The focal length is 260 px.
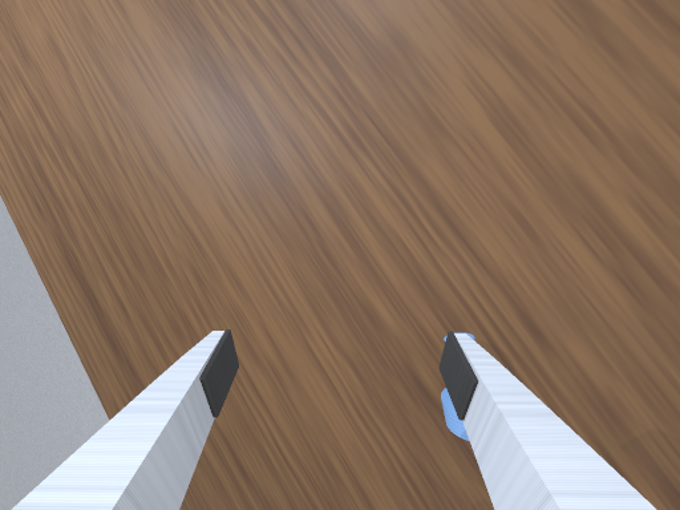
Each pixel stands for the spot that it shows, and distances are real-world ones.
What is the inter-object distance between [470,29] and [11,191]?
18.36 inches

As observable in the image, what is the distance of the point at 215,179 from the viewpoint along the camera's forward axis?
203 mm

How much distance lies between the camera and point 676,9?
0.117 meters

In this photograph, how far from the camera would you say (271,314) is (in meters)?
0.195

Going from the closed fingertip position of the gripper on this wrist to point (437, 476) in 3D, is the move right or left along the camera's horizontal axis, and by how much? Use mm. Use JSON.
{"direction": "right", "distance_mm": 61}

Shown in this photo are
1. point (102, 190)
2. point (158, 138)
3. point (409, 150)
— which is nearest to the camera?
point (409, 150)

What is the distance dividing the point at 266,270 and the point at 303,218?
48mm

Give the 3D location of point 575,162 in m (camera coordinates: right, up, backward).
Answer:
(0.119, 0.047, -0.132)

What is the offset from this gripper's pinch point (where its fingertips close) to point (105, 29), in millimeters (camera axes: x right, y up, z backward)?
(-205, 229, -143)

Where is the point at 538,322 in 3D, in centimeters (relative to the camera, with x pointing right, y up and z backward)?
(10.7, -3.6, -14.2)

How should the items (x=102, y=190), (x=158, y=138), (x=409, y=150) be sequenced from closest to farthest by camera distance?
(x=409, y=150) < (x=158, y=138) < (x=102, y=190)

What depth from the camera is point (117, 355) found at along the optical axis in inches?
9.99

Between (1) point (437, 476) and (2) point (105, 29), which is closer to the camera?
(1) point (437, 476)

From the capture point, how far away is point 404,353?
6.53 inches

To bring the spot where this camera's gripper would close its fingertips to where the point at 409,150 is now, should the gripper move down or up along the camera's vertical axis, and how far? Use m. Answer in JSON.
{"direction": "up", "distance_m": 0.093}

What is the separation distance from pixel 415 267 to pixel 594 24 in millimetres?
145

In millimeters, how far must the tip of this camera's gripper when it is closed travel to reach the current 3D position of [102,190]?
287

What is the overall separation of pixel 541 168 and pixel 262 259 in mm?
179

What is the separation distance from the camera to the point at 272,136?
185 mm

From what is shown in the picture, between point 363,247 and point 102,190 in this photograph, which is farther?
point 102,190

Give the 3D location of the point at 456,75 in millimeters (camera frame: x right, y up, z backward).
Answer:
(65, 101, -146)

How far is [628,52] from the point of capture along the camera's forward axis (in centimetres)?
12.3

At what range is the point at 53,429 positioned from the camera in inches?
66.56

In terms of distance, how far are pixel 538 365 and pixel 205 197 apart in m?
0.248

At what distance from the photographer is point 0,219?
1726mm

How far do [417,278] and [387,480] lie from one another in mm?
138
